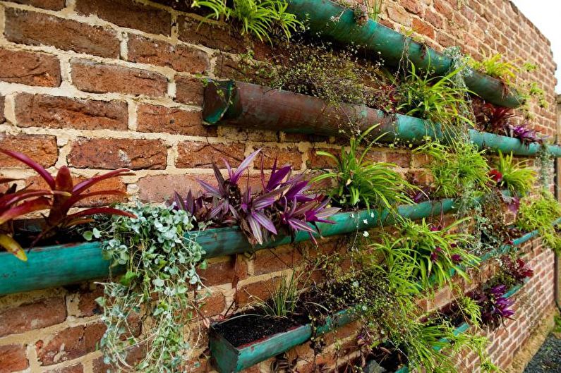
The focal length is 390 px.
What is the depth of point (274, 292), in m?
1.017
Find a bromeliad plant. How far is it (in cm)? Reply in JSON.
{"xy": [261, 204], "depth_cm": 82.9}
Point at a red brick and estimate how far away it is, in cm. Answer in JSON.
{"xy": [69, 113], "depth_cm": 73.0}
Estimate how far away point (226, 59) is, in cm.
93.8
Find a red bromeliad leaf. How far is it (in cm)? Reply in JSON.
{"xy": [101, 211], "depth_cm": 65.4}
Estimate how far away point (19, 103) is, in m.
0.683
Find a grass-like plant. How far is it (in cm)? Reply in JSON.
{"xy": [429, 252], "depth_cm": 132.7}
